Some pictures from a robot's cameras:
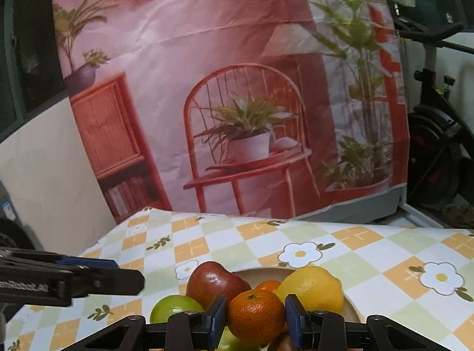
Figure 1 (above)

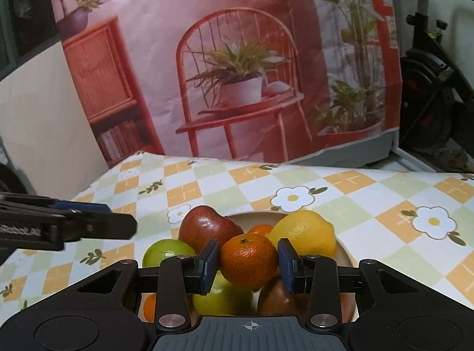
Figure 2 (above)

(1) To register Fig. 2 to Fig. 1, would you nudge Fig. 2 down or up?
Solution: Down
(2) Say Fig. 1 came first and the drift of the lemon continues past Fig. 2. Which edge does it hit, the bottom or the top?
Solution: The top
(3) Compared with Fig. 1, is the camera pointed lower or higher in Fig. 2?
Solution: Lower
